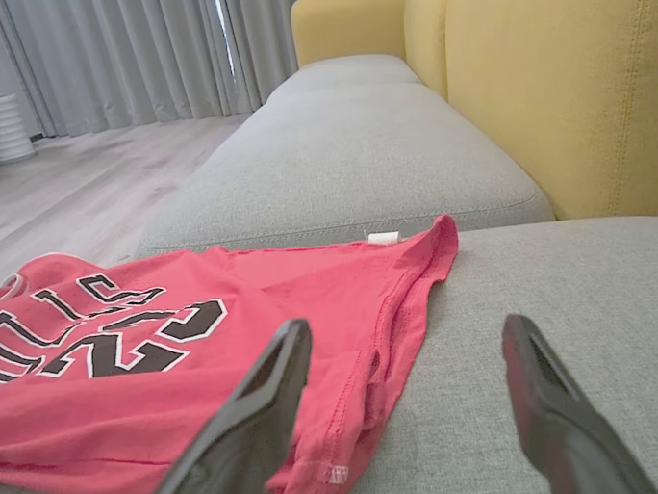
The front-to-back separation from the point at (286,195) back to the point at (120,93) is 303.4 cm.
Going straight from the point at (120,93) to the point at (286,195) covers 348.2 cm.
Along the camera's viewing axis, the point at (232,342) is 28.7 cm out.
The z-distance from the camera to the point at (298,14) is 265.5 cm.
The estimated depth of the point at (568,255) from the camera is 34.9 cm.
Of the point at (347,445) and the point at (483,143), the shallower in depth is the point at (347,445).
